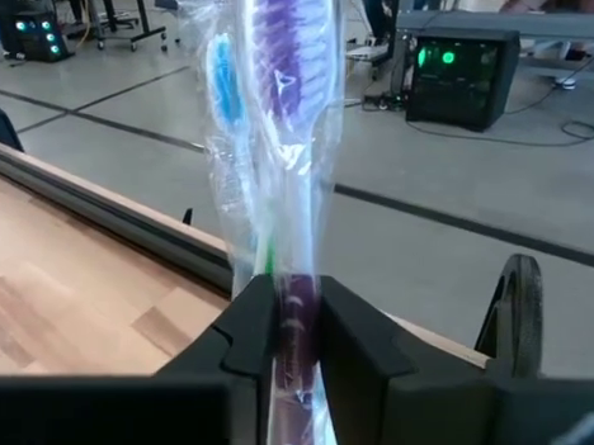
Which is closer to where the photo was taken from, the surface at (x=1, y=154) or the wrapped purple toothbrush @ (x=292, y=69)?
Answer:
wrapped purple toothbrush @ (x=292, y=69)
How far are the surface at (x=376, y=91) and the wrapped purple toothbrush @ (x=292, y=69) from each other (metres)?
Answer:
3.07
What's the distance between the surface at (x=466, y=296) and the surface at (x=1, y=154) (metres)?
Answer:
1.37
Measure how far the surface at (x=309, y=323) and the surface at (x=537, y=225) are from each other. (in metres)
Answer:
1.88
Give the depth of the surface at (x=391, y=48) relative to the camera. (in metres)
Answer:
3.01
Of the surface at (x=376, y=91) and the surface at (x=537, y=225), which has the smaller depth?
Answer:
surface at (x=537, y=225)
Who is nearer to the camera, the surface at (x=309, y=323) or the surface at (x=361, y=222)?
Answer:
surface at (x=309, y=323)
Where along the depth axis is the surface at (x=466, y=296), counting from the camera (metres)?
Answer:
1.42
